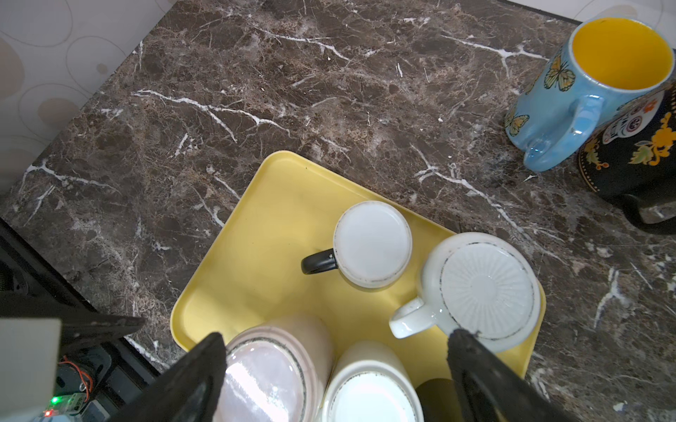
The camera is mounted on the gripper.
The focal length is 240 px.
Input: Describe the mug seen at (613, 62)'s position with the gripper's fingertips as the reference point: three values x, y, z in cm, camera axes x right, y down, z forward.
Output: (30.0, -19.9, 16.1)
Input: Using camera axes x right, y down, z forward, what displacement in cm would take the gripper's fingertips to the black handle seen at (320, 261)?
Output: (-1.6, 0.0, 14.8)
